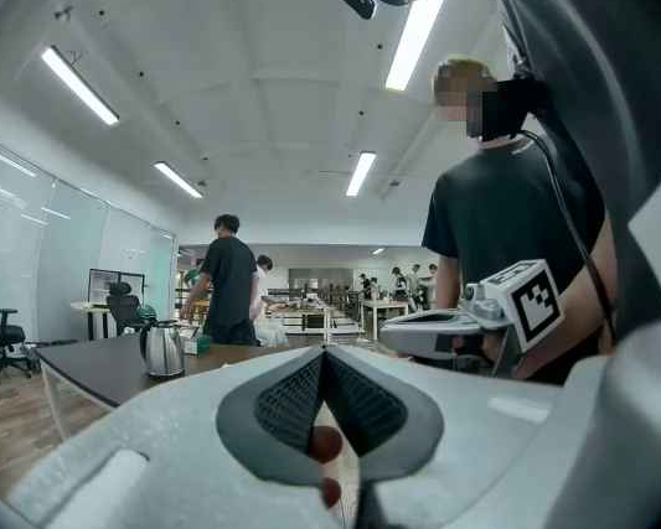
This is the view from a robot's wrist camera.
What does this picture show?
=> A gripper's view of a large, bright indoor workspace with tables, a metal kettle and several people in the room.
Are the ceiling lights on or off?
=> They are on.
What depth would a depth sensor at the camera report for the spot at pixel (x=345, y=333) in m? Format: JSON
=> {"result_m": 4.3}
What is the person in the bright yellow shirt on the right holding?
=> The person on the right is wearing a dark shirt, not a bright yellow one, and is holding a gripper device with a black-and-white marker on it.
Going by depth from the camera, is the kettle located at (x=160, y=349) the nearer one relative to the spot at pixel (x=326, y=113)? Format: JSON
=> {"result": true}
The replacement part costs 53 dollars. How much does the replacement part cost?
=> The replacement part costs 53 dollars.
